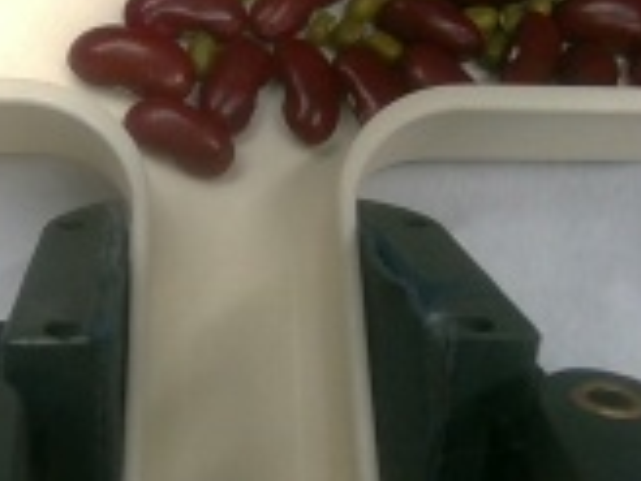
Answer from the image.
### Let me know whether pixel (87, 385) is farther from the camera than 2 in. Write 1 for yes and 0 for no.
1

### Which sits in front relative to the camera, pixel (576, 443) or pixel (275, 408)?
Pixel (576, 443).

### Give me the direct distance from pixel (314, 463) to pixel (576, 443). Answer in inches.
~1.5 in.

### Guess how far pixel (170, 447) is from the lens. Answer in inches.
~3.8 in.

### What's the range from the camera to pixel (314, 463)? Answer in inches.
~3.8 in.

